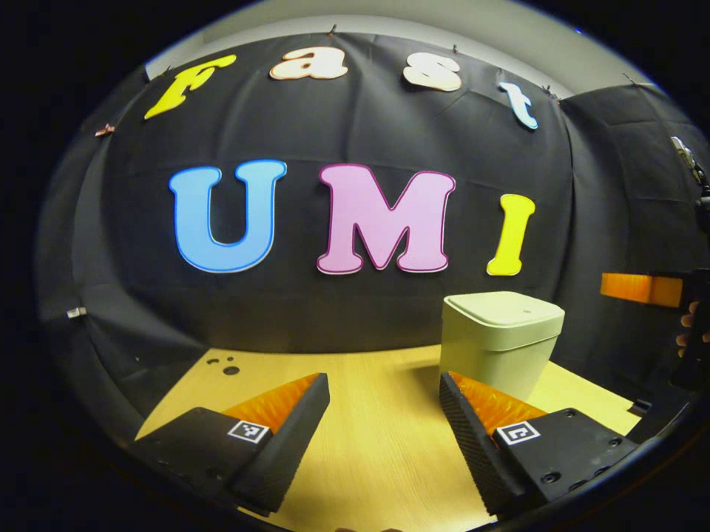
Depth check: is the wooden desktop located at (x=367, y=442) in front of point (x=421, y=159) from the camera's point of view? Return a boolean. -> True
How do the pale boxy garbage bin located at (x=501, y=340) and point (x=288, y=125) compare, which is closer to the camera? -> The pale boxy garbage bin located at (x=501, y=340) is closer.
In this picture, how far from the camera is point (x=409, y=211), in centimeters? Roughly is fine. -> Roughly 60 centimeters from the viewpoint.
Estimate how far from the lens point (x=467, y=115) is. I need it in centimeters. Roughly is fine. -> That's 54 centimeters.
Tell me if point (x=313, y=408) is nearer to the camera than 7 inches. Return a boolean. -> True
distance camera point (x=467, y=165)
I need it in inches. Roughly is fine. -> Approximately 22 inches.
